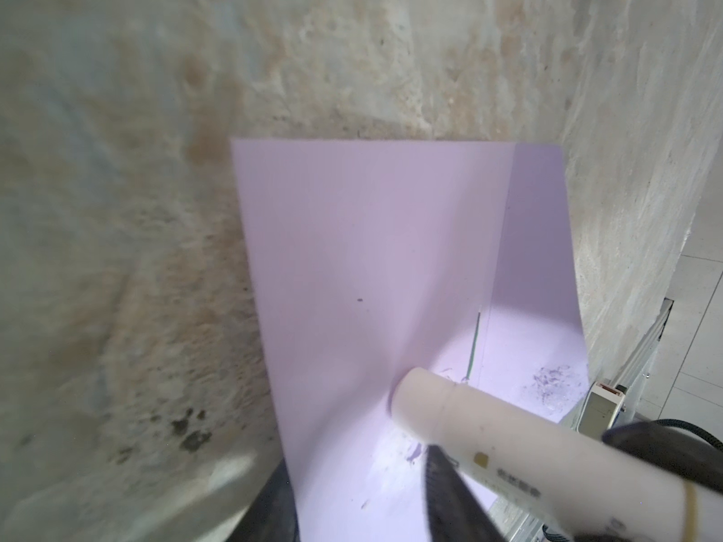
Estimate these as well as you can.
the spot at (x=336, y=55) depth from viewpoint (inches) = 3
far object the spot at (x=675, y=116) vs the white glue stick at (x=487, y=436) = spot at (x=675, y=116)
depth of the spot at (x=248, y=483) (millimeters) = 84
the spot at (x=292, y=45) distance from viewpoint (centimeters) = 6
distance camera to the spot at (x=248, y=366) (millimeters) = 75
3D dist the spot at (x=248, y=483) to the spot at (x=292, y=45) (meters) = 0.10
